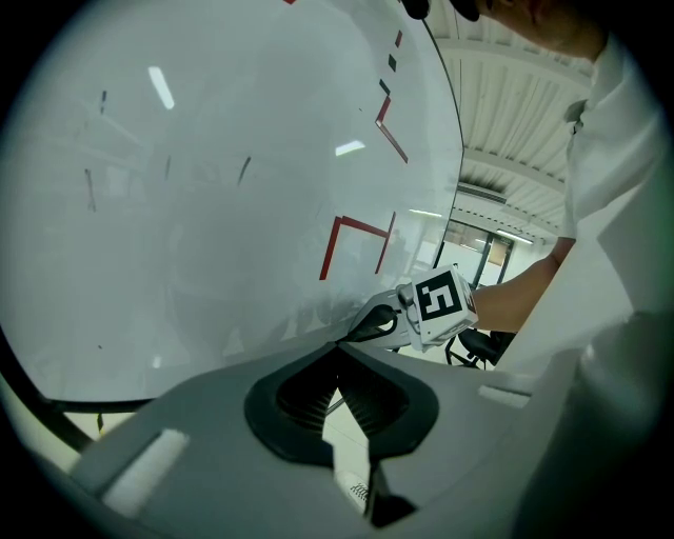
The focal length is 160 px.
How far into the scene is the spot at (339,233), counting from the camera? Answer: 19 centimeters
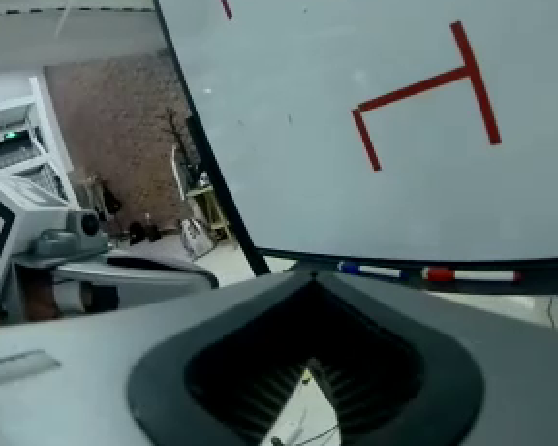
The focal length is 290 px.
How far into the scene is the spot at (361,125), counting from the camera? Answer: 32 centimeters
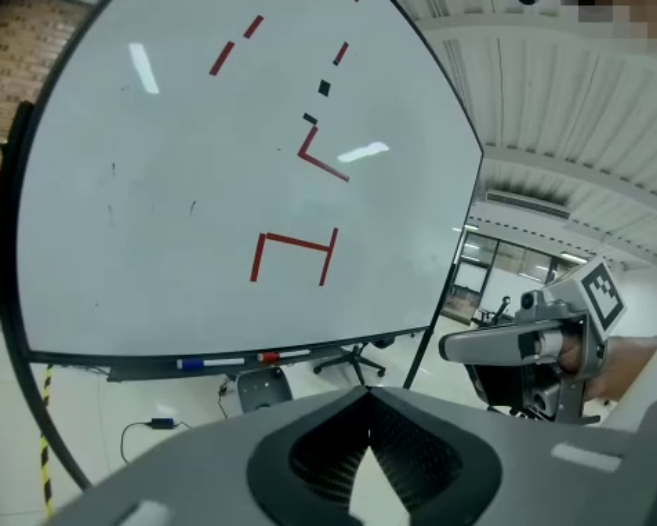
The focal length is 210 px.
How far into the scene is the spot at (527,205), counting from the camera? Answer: 240 centimeters
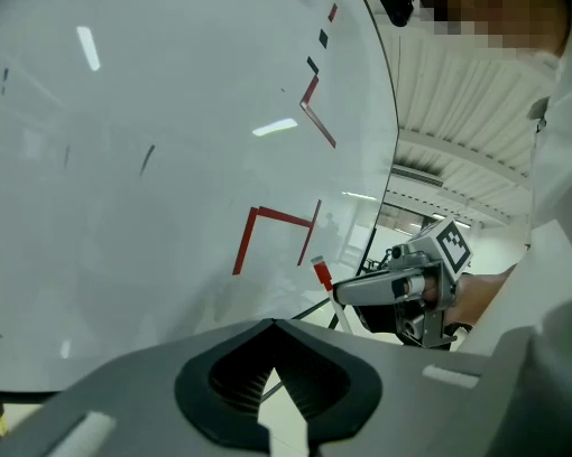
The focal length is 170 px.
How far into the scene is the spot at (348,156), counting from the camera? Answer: 34 centimeters
